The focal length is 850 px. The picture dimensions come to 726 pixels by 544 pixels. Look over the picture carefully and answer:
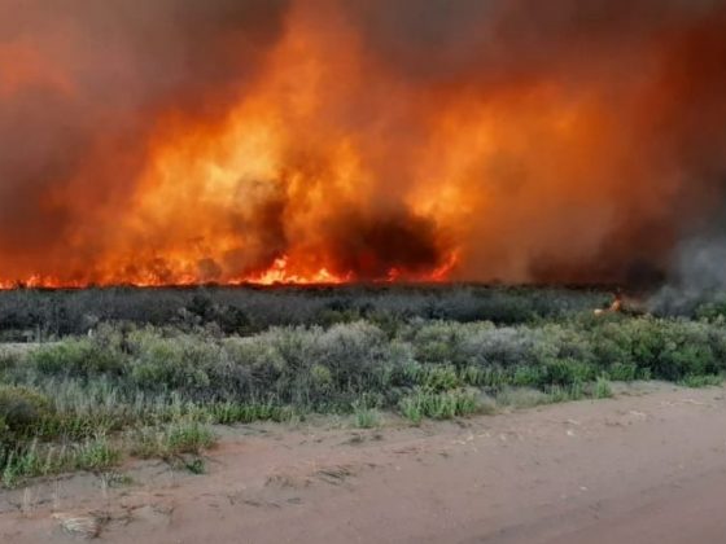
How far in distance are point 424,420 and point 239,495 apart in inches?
158

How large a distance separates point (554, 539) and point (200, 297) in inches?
947

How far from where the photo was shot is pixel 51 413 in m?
10.1

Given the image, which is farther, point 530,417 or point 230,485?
point 530,417

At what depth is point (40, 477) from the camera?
8.16 metres

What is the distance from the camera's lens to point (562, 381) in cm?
1511

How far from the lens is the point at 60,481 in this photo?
8071mm

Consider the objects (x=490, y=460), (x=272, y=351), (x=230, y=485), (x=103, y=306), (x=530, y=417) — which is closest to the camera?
(x=230, y=485)

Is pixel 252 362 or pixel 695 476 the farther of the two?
pixel 252 362

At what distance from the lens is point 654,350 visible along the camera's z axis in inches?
691

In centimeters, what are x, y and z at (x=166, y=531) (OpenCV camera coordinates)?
(-164, 217, 718)

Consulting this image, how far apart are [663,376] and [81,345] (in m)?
11.0

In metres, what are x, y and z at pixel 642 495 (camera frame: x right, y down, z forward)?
(2.99, 2.40, 9.09)

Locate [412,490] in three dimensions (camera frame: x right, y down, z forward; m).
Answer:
(0.51, 2.22, 8.69)

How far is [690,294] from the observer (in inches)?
1353

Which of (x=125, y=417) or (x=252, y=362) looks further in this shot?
(x=252, y=362)

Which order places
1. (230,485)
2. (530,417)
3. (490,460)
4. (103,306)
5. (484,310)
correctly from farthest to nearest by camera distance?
(484,310) → (103,306) → (530,417) → (490,460) → (230,485)

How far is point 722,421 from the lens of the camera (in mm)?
12878

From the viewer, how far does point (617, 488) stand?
30.3 feet

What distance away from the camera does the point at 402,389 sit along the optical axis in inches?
523

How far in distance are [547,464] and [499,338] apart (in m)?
6.99

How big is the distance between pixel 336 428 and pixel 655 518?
4.15 m

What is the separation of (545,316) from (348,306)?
7351 millimetres
